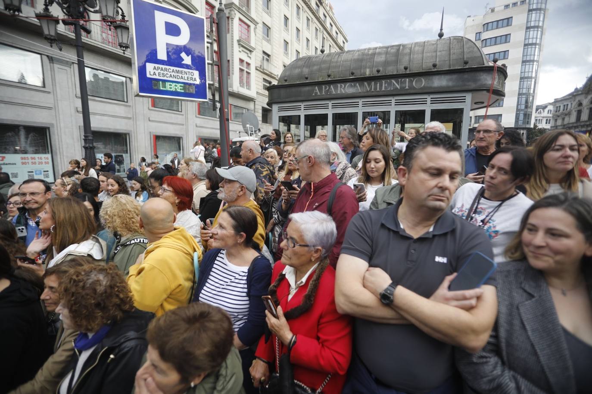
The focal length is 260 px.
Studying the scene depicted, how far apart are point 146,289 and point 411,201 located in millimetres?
2016

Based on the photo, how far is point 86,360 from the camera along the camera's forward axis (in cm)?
163

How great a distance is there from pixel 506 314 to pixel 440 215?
23.4 inches

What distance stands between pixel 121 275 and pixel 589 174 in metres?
5.12

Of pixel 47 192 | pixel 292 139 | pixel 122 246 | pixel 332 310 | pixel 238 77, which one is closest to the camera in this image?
pixel 332 310

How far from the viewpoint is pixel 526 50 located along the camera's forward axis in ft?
167

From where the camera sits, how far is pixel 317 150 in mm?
2824

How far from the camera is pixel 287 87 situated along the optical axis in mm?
11453

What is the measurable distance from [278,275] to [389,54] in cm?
1069

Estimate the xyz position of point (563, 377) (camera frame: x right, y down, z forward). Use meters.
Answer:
(1.27, 0.85, 1.25)

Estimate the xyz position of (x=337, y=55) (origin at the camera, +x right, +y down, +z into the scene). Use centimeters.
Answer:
(174, -600, 1115)

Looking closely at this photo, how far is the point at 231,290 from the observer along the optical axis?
7.29ft

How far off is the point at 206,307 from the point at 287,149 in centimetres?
447

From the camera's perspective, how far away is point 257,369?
1964 millimetres

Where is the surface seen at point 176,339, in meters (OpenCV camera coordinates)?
(-0.60, 0.71, 1.32)

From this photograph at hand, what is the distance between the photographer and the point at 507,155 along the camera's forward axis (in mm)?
2035

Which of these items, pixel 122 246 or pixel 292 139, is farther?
pixel 292 139

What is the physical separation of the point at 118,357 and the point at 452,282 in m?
1.93

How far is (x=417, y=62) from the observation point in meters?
9.43

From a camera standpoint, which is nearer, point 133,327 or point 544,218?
point 544,218

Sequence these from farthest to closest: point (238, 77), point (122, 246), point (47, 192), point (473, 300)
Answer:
point (238, 77)
point (47, 192)
point (122, 246)
point (473, 300)

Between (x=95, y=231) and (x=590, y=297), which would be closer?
(x=590, y=297)

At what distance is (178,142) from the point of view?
61.7 feet
